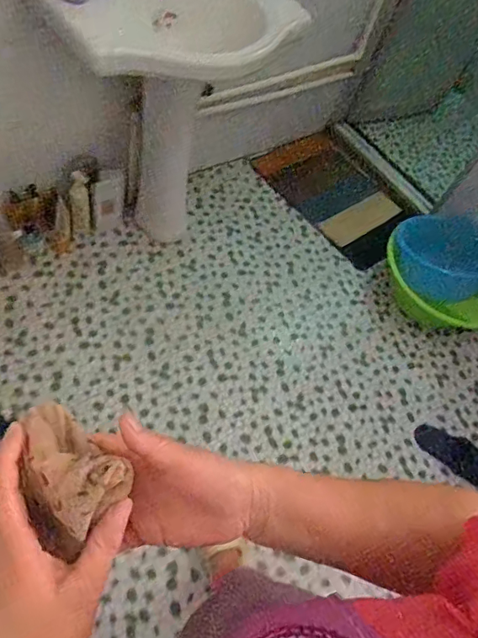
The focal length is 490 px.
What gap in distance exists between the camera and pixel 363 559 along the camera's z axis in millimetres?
380

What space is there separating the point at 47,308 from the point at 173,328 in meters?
0.37

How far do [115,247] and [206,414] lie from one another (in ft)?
2.02

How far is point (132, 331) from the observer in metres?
1.46

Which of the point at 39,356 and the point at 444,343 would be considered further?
the point at 444,343

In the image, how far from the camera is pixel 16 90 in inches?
50.95

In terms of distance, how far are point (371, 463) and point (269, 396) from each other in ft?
1.14

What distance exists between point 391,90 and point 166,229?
1.17 metres

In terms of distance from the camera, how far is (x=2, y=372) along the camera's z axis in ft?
4.25

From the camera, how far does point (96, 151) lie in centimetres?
146.8

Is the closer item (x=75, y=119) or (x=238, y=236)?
(x=75, y=119)

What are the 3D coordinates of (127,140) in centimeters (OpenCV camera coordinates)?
(-34.1, -54.5, 148.8)

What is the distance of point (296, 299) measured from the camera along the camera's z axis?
165.7 centimetres

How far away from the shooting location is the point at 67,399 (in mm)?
1306

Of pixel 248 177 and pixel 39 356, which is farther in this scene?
pixel 248 177

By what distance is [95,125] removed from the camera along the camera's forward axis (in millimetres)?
1435

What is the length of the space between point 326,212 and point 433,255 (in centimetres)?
42.2

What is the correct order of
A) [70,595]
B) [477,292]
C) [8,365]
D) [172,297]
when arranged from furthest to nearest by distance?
[477,292]
[172,297]
[8,365]
[70,595]

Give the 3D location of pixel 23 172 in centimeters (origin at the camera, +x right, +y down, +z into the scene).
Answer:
(-62.1, -42.3, 140.0)

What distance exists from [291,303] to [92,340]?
657 mm

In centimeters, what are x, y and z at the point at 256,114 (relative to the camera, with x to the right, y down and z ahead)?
(6.3, -75.1, 178.8)

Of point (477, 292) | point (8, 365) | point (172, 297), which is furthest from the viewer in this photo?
point (477, 292)

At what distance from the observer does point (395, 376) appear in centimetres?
157.9
